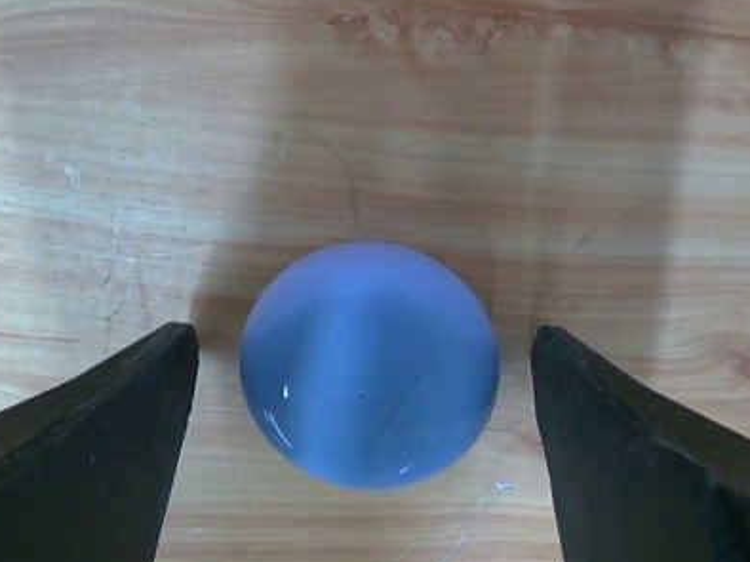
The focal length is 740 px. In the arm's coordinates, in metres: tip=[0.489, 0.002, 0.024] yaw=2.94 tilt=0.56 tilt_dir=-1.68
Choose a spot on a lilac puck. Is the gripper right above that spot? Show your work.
Lilac puck: pixel (368, 349)
Spot straight below the gripper: (362, 345)
Error right in the image ≈ 0.003 m
Error up in the image ≈ 0.008 m
Image right, in the arm's axes = (cos(yaw), sin(yaw)) = (cos(2.94), sin(2.94)) = (-0.980, 0.200)
Image up, in the arm's axes = (-sin(yaw), cos(yaw)) = (-0.200, -0.980)
Move = error right * image right + error up * image up = 0.003 * (-0.980, 0.200) + 0.008 * (-0.200, -0.980) = (-0.005, -0.007) m
Goal = tip + move = (0.489, 0.002) + (-0.005, -0.007) = (0.484, -0.005) m
Distance to move = sqrt((-0.005)^2 + (-0.007)^2) = 0.009 m
Lined up (within 0.02 m)? 0.009 < 0.02, so yes
